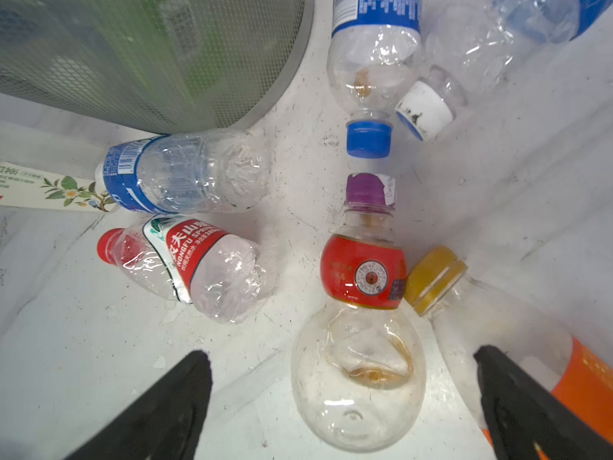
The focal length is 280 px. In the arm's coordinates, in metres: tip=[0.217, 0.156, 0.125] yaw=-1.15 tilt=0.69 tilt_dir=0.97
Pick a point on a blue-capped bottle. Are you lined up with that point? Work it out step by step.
Blue-capped bottle: pixel (374, 48)
Spot straight below the gripper: (385, 311)
Error right in the image: about -0.004 m
Error up in the image: about 0.146 m
Image right, in the arm's axes = (cos(yaw), sin(yaw)) = (cos(-1.15), sin(-1.15)) = (0.408, -0.913)
Image up, in the arm's axes = (-sin(yaw), cos(yaw)) = (0.913, 0.408)
Move = error right * image right + error up * image up = -0.004 * (0.408, -0.913) + 0.146 * (0.913, 0.408) = (0.132, 0.063) m
New position = tip + move = (0.217, 0.156) + (0.132, 0.063) = (0.349, 0.219) m
Distance to move = sqrt(0.132^2 + 0.063^2) = 0.146 m
Lined up (within 0.02 m)? 0.146 >= 0.02, so no
